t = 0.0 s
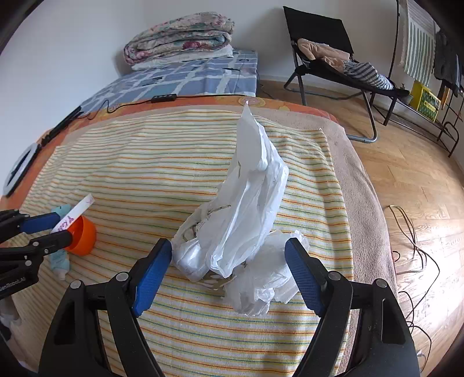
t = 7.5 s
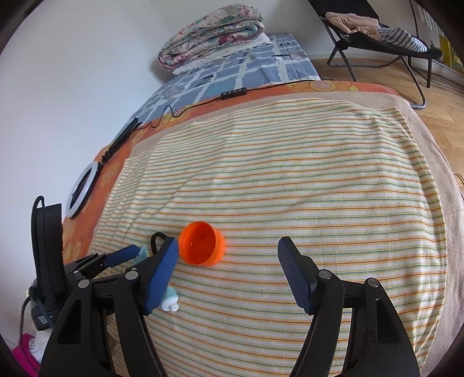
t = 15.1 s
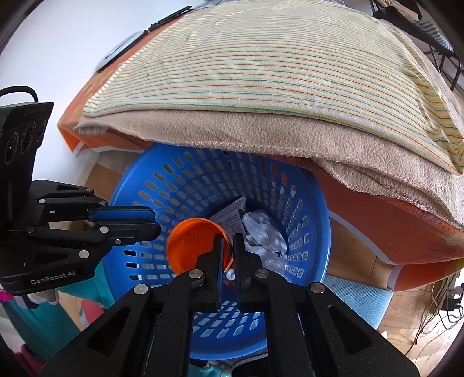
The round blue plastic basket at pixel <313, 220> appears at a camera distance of 13.8 cm.
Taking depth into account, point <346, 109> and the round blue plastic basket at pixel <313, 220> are 9.3 cm apart.
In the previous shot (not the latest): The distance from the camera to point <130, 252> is 20.8 cm.
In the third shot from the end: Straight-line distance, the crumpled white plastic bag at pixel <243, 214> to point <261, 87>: 145.4 cm.
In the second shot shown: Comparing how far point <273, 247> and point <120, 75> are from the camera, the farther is point <120, 75>.
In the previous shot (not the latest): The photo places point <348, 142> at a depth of 18.1 cm.
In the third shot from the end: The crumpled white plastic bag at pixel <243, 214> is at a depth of 7.8 cm.
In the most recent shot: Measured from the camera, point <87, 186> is 67.4 cm away.
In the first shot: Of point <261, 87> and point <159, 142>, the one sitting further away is point <261, 87>.
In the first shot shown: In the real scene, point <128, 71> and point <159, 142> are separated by 134.3 cm, point to point.
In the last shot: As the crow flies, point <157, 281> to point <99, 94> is 33.1 cm.
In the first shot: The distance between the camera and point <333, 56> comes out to 67.8 cm.
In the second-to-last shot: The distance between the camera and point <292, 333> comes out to 10.9 cm.
